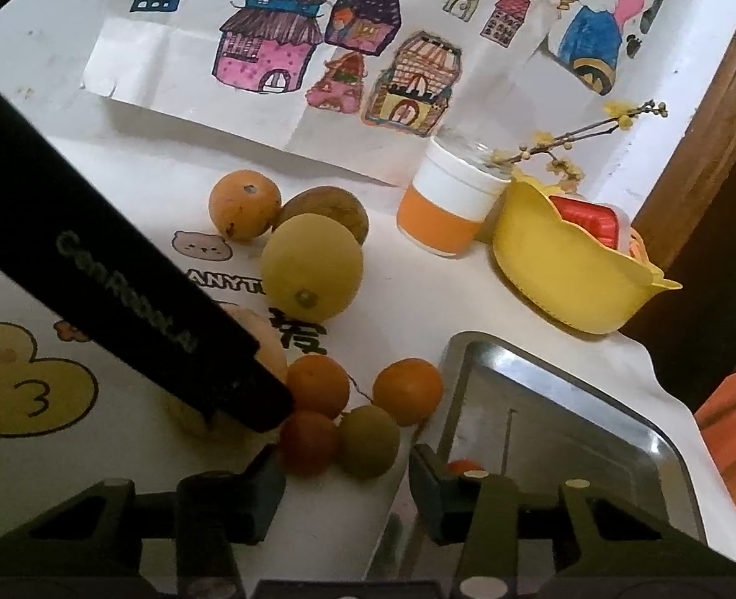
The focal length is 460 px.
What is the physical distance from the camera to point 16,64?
25.5cm

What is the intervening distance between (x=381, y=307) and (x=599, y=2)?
16.72 inches

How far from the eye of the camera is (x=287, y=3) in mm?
305

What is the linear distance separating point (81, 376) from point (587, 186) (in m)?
0.598

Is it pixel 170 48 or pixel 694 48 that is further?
pixel 694 48

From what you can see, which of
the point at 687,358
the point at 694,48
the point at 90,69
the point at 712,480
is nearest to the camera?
the point at 90,69

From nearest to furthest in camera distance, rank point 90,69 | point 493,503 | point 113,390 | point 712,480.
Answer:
point 493,503 → point 113,390 → point 90,69 → point 712,480

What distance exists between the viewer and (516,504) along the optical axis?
0.260 feet

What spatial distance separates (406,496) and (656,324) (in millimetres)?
542

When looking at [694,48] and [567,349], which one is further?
[694,48]

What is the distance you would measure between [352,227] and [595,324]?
26.3cm

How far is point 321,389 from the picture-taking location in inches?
7.31

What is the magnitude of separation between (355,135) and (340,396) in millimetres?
284

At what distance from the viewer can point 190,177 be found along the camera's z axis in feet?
1.123

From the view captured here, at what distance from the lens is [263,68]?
336 millimetres

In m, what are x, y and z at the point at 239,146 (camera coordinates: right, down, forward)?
(-0.109, -0.134, 0.375)

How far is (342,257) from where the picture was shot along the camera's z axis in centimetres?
23.3

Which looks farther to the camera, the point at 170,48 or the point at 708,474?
the point at 708,474

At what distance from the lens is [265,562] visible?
13.3 cm

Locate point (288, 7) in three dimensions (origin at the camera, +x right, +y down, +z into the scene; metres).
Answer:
(-0.059, -0.231, 0.309)

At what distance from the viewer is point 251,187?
11.17 inches

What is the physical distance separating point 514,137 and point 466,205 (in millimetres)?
134

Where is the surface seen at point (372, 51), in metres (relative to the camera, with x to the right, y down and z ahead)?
(0.006, -0.211, 0.355)
